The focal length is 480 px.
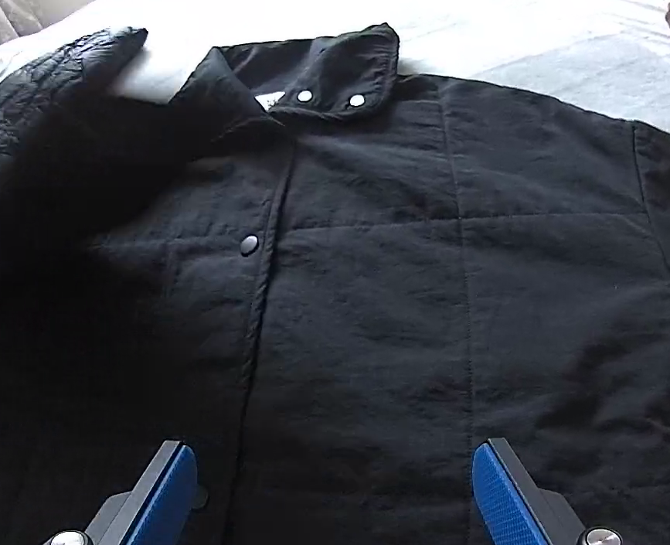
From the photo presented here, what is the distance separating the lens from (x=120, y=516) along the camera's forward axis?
0.258ft

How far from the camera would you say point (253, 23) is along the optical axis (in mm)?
617

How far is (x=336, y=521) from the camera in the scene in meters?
0.204

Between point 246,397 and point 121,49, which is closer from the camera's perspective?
point 246,397

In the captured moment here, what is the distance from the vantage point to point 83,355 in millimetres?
292

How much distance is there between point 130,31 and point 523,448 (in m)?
0.768

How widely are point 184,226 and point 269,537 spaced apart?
0.228 metres

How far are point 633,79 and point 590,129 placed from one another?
0.537 feet

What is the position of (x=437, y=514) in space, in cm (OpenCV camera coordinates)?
(4.7, 11.0, 19.6)

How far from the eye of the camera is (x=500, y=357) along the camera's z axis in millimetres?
234

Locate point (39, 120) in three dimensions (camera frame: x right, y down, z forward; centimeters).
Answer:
(-38.0, -20.7, 50.9)

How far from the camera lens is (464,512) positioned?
19.4cm

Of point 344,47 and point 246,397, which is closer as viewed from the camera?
point 246,397

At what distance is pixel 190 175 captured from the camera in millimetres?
374

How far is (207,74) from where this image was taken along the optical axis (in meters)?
0.429

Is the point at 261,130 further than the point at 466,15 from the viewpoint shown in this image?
No

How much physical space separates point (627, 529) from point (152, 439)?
25.8 cm

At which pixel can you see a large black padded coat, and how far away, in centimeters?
[413, 282], 27.5 centimeters
